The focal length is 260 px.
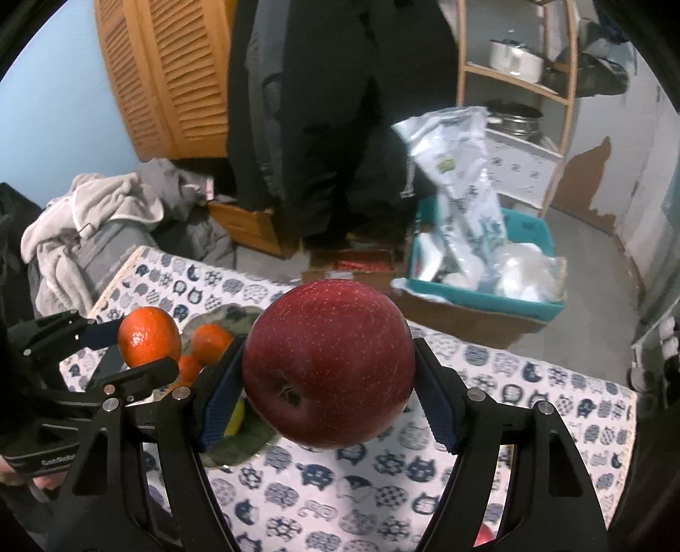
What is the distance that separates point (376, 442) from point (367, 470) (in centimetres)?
4.0

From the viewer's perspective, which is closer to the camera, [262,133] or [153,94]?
[262,133]

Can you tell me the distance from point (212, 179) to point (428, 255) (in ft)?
2.809

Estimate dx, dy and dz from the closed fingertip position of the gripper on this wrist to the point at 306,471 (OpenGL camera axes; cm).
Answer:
(-2.7, -19.2, -11.3)

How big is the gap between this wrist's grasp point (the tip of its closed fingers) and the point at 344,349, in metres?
0.059

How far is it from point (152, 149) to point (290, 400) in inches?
45.62

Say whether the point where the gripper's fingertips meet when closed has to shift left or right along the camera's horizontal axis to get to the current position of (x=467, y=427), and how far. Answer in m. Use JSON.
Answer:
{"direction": "right", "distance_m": 0.039}

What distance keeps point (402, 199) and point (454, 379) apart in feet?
1.640

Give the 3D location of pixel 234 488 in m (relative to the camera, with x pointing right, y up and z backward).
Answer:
(-0.120, -0.274, -0.236)

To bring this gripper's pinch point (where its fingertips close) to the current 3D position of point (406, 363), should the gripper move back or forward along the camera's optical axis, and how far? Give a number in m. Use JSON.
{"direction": "back", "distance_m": 0.048}

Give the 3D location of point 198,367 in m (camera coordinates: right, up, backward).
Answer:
(-0.192, -0.137, -0.335)

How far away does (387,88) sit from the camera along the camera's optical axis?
38.1cm

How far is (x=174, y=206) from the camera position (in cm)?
73.3

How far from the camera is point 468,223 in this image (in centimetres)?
42.8

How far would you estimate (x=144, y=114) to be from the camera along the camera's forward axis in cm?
66.5

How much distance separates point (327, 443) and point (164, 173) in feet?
3.030

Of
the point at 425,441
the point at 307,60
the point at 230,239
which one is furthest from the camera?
the point at 230,239

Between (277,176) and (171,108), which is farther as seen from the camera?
(171,108)

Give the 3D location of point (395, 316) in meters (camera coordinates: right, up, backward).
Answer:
(0.023, -0.014, -0.088)

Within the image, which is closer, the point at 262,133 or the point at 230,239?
the point at 262,133

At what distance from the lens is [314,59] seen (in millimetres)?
339

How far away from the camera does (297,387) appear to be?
0.075 meters

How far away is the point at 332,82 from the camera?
1.193 ft

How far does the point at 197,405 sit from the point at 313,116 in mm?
454

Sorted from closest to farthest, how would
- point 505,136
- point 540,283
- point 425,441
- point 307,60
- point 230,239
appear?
point 425,441, point 307,60, point 540,283, point 505,136, point 230,239

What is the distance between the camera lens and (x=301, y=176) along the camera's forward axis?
19.22 inches

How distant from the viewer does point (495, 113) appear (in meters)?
0.500
